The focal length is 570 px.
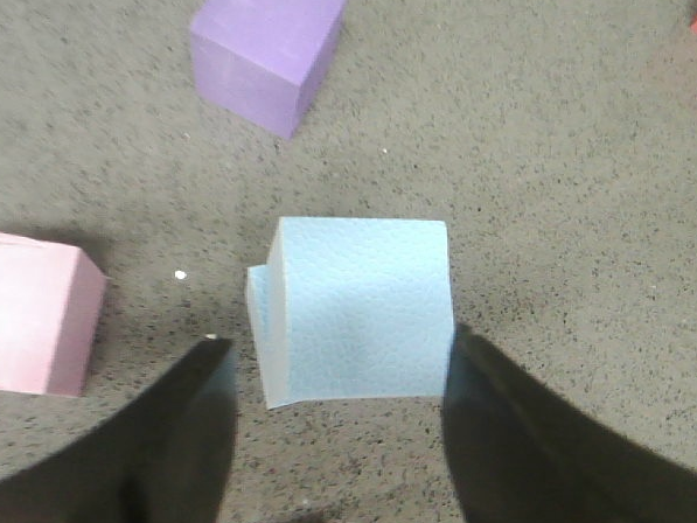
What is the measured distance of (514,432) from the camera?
88 mm

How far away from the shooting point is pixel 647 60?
1.309 feet

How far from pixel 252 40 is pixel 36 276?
144 mm

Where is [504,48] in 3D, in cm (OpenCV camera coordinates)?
(10.4, -14.1, 37.8)

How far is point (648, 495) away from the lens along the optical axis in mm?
67

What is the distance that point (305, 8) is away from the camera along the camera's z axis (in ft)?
0.93

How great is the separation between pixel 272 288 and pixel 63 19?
0.22 metres

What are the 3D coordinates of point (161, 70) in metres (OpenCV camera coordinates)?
(-0.107, -0.110, 0.326)

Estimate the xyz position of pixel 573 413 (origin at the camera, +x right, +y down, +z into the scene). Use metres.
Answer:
(0.033, 0.022, 0.087)

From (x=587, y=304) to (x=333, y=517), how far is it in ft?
0.62

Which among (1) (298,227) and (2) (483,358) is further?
(1) (298,227)

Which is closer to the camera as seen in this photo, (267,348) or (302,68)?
(267,348)

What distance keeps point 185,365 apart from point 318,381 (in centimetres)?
8.2

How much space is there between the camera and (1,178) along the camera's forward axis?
0.29 meters

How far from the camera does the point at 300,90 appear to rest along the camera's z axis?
279 millimetres

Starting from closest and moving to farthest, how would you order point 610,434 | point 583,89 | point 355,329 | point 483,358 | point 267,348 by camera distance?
1. point 610,434
2. point 483,358
3. point 355,329
4. point 267,348
5. point 583,89

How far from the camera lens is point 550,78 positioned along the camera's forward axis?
1.244 ft

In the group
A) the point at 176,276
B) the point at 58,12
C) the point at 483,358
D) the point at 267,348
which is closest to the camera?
the point at 483,358

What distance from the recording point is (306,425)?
294mm

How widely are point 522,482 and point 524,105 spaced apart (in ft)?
1.07

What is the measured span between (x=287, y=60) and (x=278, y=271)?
4.94 inches

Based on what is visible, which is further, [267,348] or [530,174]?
[530,174]

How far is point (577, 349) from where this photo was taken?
33.4 cm
